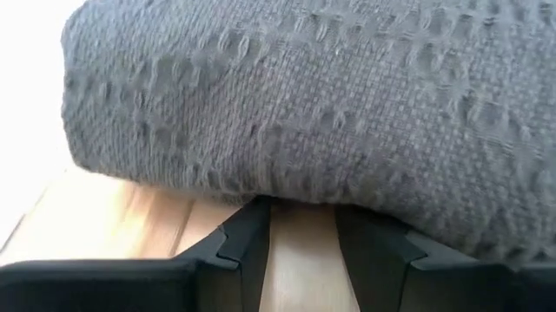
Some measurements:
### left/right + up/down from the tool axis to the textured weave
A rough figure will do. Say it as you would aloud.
Right zero inches, then up two inches.

